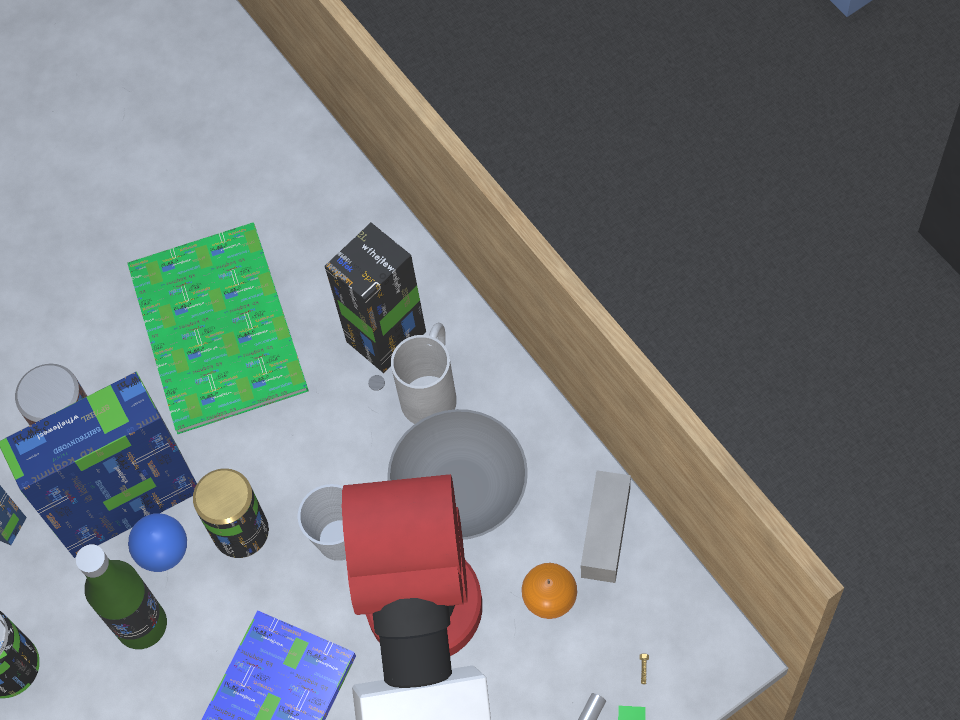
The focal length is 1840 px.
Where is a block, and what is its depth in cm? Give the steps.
Location: (605, 526)
Edge pixels: (597, 579), (614, 473)
Size in the image = sqrt((614 - 597)**2 + (579 - 473)**2) = 107 px
Physical size ~ 12.2 cm
Distance = focal length * physical size / size in the image = 1840 * 12.2 / 107 = 209.8 cm
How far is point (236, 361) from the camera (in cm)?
221.3
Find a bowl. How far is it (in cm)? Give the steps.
Location: (471, 463)
Edge pixels: (412, 426), (516, 507)
Size in the image = sqrt((516 - 412)**2 + (507 - 426)**2) = 132 px
Physical size ~ 15.5 cm
Distance = focal length * physical size / size in the image = 1840 * 15.5 / 132 = 216.1 cm
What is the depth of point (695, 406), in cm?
294.0
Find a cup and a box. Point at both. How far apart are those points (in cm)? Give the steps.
Cup: pixel (324, 520), depth ~ 211.6 cm
Box: pixel (99, 465), depth ~ 197.6 cm
Offset in the image plane ~ 24.1 cm
Depth offset = 211.6 - 197.6 = 14.0 cm
Straight-line distance = sqrt(offset in the image plane**2 + depth offset**2) = sqrt(24.1**2 + 14.0**2) = 27.9 cm
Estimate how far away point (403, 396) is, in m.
2.117
